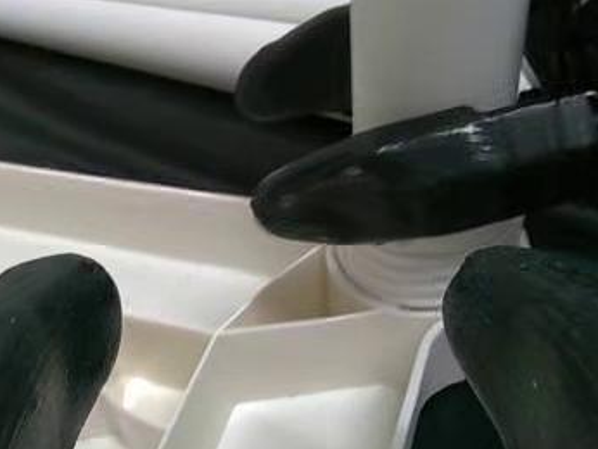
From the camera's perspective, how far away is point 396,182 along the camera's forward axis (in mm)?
128

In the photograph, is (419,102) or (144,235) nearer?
(419,102)

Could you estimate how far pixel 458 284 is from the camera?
11.3cm

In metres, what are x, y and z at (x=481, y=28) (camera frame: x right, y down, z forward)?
(0.031, -0.034, 0.127)

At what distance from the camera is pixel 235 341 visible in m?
0.178

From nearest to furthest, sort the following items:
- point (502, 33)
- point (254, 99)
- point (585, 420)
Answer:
point (585, 420)
point (502, 33)
point (254, 99)

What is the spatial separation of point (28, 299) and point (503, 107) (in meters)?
0.094

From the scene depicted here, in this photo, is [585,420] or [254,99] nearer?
[585,420]

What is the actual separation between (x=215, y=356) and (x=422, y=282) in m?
0.055

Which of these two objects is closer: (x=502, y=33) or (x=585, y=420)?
(x=585, y=420)

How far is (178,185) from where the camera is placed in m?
0.290

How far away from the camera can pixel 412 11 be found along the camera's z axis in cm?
12.6

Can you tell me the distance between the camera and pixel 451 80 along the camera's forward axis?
0.132m

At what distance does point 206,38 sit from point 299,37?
0.466 ft

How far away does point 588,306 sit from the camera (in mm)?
75

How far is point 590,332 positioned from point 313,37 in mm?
145

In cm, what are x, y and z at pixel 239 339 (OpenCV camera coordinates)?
(-1.5, 2.9, 17.7)

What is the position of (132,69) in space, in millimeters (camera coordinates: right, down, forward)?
(-87, -82, 368)

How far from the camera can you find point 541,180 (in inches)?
5.29

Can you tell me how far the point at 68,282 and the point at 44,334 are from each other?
16 mm

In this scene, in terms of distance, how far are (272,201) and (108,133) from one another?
213 millimetres

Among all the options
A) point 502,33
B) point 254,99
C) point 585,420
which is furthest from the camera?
point 254,99

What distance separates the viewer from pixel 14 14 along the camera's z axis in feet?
1.323
